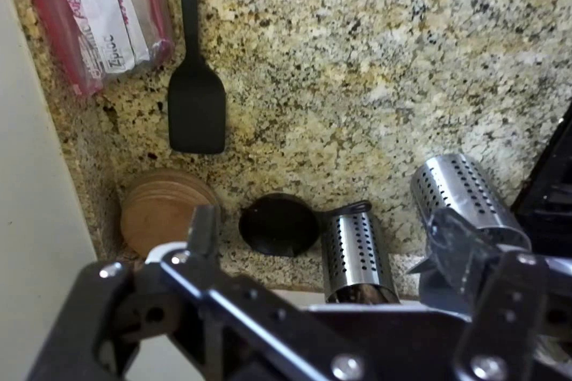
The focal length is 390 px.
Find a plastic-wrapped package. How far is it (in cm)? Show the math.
Location: (109, 29)
Endpoints: (51, 44), (173, 44)
Size in the image = 173 - 51 = 122 px
Real size ≈ 17.0 cm
Depth = focal length · real size / size in the image = 390 · 17.0 / 122 = 54.3 cm
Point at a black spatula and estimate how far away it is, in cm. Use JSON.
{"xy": [195, 88], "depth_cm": 65.0}
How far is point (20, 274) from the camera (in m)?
0.557
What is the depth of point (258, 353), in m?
0.081
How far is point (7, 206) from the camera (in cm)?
53.4
